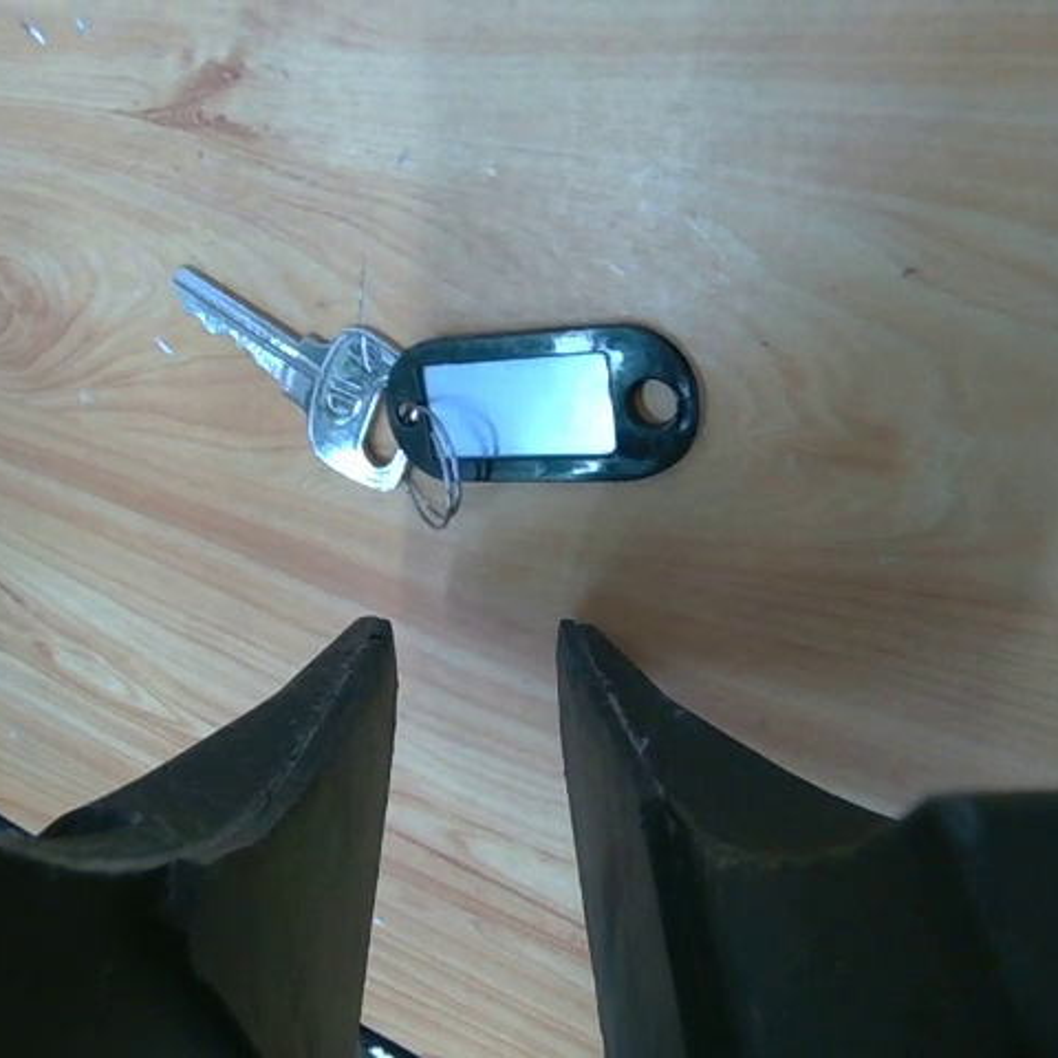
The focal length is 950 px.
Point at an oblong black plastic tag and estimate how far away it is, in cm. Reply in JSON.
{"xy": [600, 362], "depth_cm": 12.8}
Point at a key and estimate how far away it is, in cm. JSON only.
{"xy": [327, 373], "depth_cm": 15.2}
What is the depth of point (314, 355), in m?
0.152
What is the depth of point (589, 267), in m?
0.126
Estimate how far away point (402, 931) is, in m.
0.205
